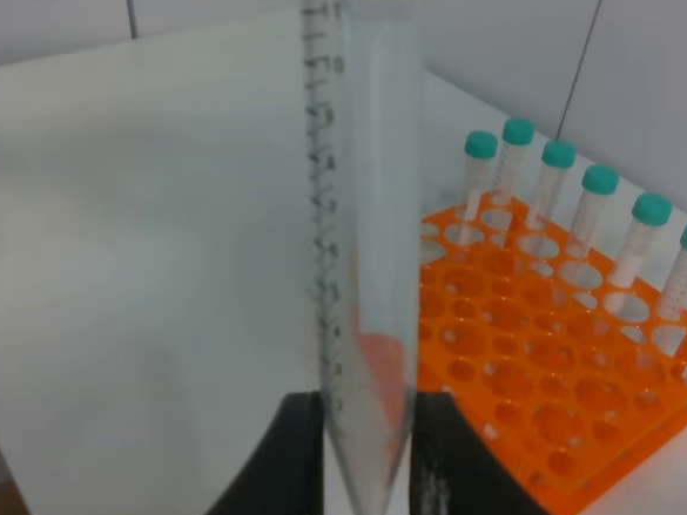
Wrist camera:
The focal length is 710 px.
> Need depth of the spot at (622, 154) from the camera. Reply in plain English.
It's roughly 679 mm from the lens.
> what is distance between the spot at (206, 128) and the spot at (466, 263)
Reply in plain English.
Just about 317 mm.
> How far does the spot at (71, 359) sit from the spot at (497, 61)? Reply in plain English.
My estimate is 541 mm.
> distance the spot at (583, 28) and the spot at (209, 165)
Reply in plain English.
Around 368 mm, point to point.
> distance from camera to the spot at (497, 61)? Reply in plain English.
It's about 770 mm away.
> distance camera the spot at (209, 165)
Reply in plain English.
623 mm or so.
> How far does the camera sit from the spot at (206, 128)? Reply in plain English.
Around 672 mm.
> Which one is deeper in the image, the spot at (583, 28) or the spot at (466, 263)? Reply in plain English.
The spot at (583, 28) is the more distant one.
